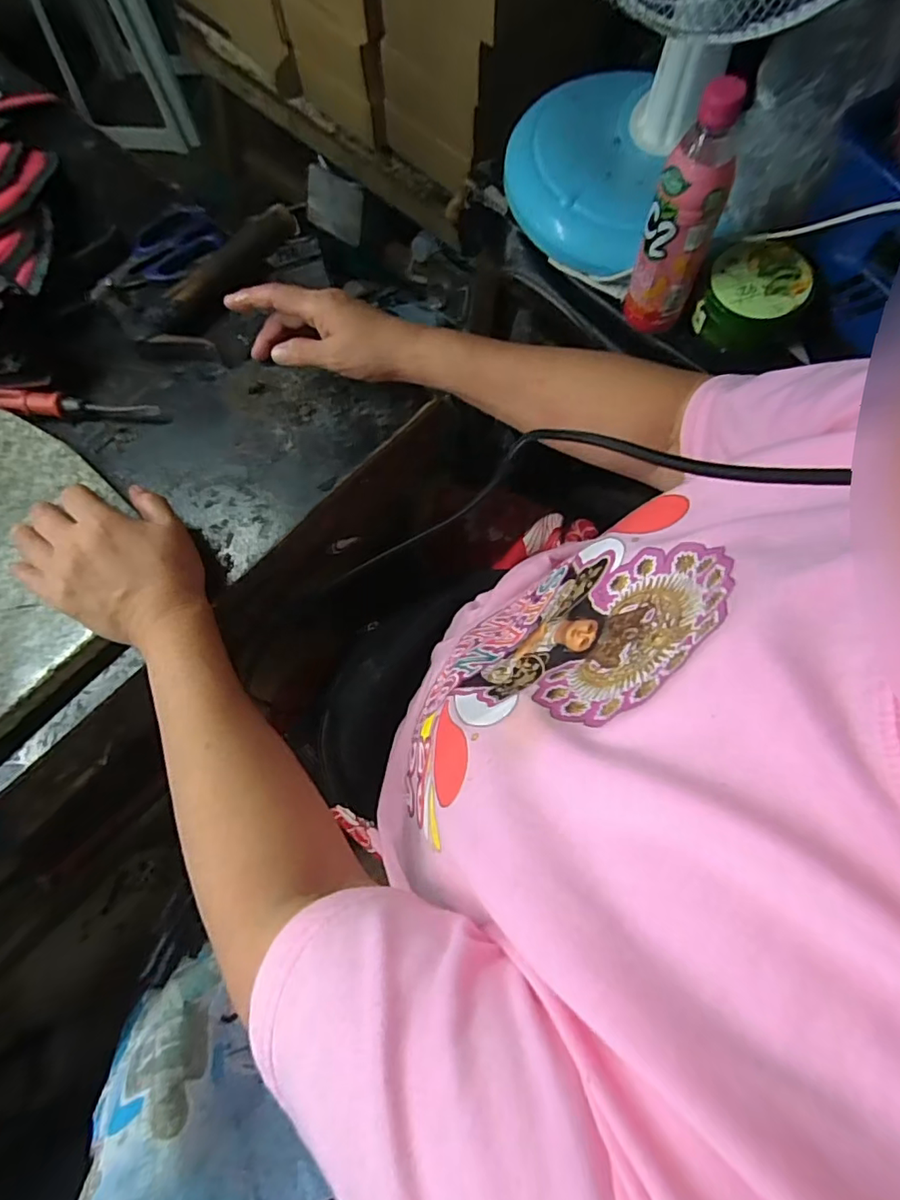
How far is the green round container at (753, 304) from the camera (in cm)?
56.4
